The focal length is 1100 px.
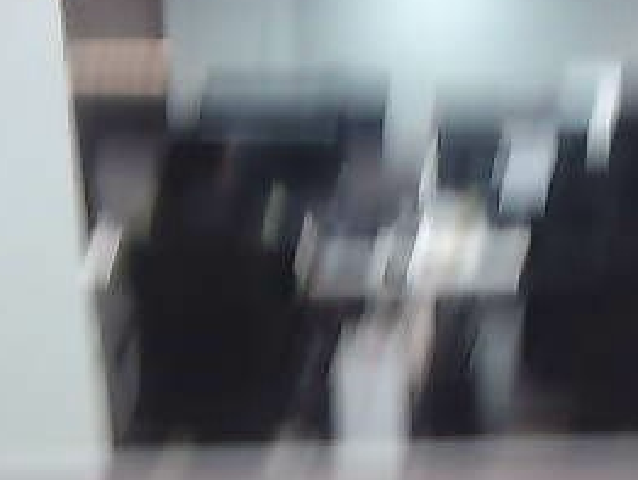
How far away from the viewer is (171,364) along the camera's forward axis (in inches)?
102.89

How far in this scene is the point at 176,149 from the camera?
307.7 centimetres

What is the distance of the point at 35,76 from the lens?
6.476 ft

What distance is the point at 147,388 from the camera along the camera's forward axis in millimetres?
2609

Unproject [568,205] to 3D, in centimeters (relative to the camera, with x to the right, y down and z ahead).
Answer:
(82.1, -11.5, 361.3)

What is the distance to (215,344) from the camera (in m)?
2.623

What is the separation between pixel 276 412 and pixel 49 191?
0.906m

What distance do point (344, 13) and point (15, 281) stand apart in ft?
8.713

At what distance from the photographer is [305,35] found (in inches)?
174.65

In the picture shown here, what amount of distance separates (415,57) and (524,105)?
46.3cm

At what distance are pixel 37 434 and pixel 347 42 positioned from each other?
8.846 feet

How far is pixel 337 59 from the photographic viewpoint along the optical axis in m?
4.418

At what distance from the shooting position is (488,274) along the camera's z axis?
3.419 m

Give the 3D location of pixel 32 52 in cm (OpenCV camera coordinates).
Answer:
(-47.6, -31.0, 196.8)

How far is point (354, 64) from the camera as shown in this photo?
4403 millimetres

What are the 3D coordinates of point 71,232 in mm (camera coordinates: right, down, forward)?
(-433, -10, 2024)
